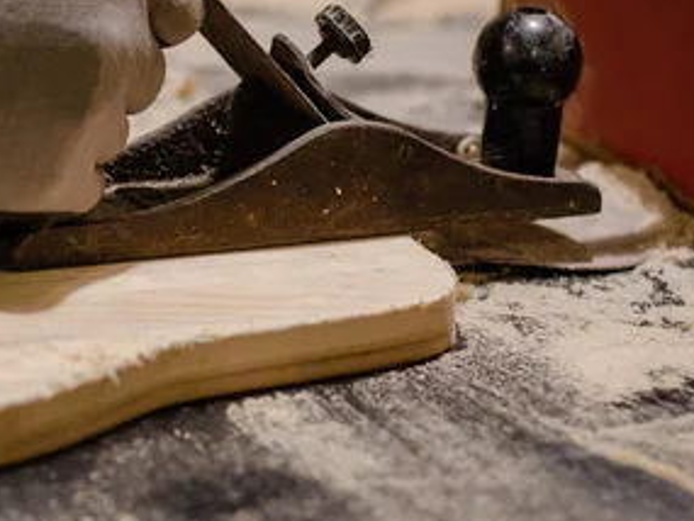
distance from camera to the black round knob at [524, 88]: 87.2 centimeters.
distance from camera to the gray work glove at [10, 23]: 76.8 centimeters.
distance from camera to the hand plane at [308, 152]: 82.7 centimeters.
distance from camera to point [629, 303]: 88.0 centimeters.
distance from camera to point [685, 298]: 88.5 centimeters.
